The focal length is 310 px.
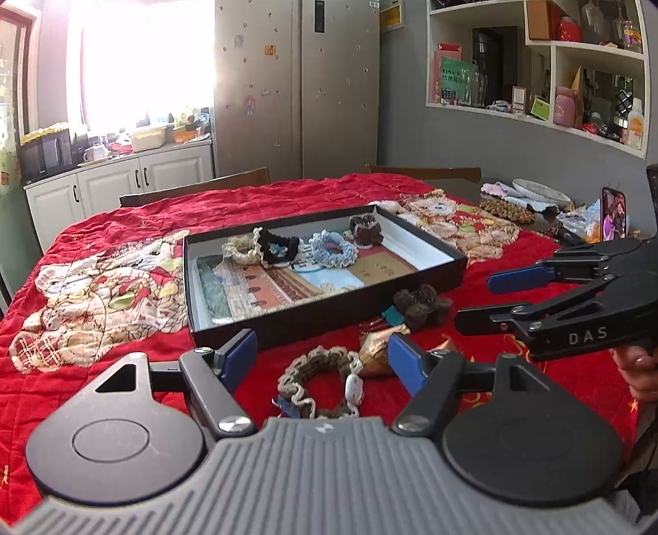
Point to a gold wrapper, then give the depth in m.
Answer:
(376,350), 0.233 m

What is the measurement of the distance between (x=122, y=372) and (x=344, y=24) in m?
1.777

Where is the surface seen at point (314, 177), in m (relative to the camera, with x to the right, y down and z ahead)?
(-0.062, -0.455, 1.614)

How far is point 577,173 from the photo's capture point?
71.0 centimetres

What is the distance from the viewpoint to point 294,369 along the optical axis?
0.233 metres

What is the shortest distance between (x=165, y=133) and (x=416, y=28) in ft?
5.252

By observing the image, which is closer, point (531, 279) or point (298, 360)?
point (531, 279)

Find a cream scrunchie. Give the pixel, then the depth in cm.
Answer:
(239, 248), 41.5 cm

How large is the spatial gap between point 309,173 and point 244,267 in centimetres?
130.2

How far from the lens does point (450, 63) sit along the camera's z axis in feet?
3.664

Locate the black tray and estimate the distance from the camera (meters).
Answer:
(329, 315), 0.285 meters

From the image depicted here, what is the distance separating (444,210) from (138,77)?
224.1 cm

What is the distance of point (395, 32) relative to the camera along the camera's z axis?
53.02 inches

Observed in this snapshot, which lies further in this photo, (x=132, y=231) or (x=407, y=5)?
(x=407, y=5)

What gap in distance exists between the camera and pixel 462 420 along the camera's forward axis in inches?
2.24

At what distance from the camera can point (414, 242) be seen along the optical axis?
43.8 centimetres

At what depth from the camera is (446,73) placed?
1.148 m

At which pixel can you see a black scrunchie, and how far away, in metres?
(280,246), 0.418 metres

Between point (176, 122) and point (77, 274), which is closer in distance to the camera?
point (77, 274)

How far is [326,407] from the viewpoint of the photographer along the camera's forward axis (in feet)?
0.712

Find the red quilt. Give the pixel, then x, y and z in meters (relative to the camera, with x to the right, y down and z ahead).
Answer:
(123, 231), at (-0.393, -0.059, 0.501)

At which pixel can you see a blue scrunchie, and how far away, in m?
(333, 250), 0.428 m

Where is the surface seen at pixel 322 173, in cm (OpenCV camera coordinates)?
(-2.1, -48.1, 163.0)
